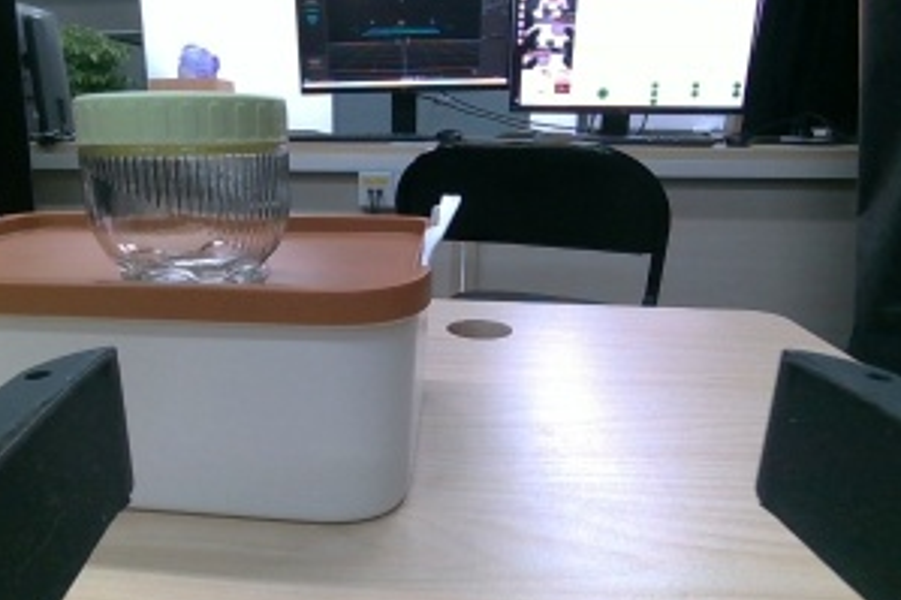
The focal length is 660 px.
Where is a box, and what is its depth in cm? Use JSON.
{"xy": [269, 366], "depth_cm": 23.4}
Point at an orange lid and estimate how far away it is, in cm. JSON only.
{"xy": [22, 263], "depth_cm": 29.4}
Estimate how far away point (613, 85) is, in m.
1.697
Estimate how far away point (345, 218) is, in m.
0.385
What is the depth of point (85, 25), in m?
4.901
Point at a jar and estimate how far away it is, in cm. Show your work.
Position in the image: (182, 152)
Edges: (85, 186), (287, 186)
Apparent span = 287 - 85 = 202 px
Actual span ≈ 7.2 cm
Depth = focal length * actual span / apparent span = 660 * 7.2 / 202 = 23.5 cm
